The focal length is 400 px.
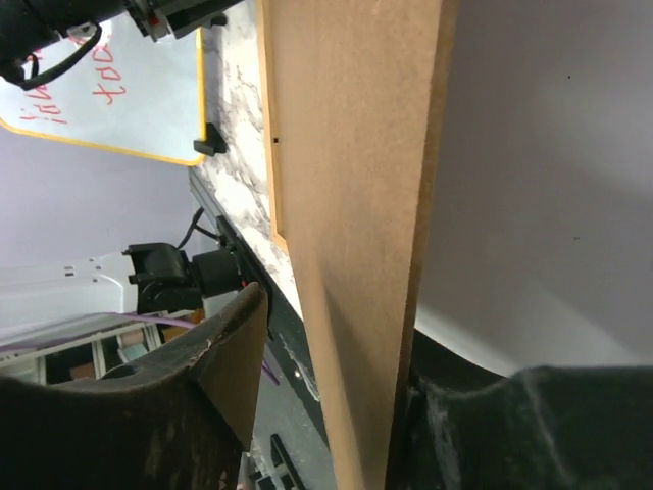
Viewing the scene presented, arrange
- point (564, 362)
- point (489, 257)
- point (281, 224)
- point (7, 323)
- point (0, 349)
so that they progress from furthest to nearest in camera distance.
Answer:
point (0, 349) → point (7, 323) → point (281, 224) → point (489, 257) → point (564, 362)

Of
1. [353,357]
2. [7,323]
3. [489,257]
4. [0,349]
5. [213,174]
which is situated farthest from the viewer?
[0,349]

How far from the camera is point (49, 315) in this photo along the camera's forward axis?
0.45m

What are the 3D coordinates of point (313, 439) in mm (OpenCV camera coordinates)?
(-19, 230, 477)

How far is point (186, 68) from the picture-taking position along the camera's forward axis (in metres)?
0.45

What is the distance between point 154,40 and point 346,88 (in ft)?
0.95

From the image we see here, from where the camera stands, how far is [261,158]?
1.371 ft

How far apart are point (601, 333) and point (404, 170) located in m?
0.13

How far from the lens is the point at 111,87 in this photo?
1.551ft

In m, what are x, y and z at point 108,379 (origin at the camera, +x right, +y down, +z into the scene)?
(-0.039, 0.023, 0.070)

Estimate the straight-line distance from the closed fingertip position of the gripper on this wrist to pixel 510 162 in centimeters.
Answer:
9.9

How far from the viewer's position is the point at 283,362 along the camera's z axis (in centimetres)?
51.4

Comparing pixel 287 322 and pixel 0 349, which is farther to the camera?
pixel 0 349

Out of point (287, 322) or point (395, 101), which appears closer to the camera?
point (395, 101)

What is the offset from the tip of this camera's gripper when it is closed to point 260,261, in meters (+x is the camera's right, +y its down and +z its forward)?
(-0.081, -0.002, 0.356)

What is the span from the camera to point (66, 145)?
2.111ft

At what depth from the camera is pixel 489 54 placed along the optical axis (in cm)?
16.1

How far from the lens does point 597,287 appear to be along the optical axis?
14.6 centimetres

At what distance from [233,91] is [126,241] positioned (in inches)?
18.58

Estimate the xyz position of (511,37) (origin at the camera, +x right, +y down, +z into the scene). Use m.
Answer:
(0.070, -0.081, 0.152)

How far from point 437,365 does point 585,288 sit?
10.3 cm

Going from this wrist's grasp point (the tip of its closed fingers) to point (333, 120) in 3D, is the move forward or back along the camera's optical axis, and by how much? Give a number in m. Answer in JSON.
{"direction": "back", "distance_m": 0.025}

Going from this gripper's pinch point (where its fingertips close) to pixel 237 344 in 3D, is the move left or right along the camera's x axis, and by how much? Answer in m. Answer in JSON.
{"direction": "left", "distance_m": 0.021}

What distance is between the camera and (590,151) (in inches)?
5.40

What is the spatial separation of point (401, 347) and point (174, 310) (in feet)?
1.59

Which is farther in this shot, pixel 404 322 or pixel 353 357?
pixel 353 357

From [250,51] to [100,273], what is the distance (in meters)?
0.30
